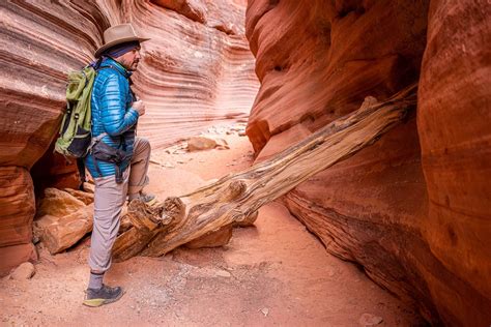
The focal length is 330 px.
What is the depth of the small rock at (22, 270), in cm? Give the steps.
Endpoints: (11, 279), (32, 263)
Actual span ≈ 25.2 cm
Span in the image = √((32 − 11)² + (279 − 263)²) = 26 px
Distance from the camera = focal length × actual span / span in the image = 330 × 25.2 / 26 = 319.8 cm
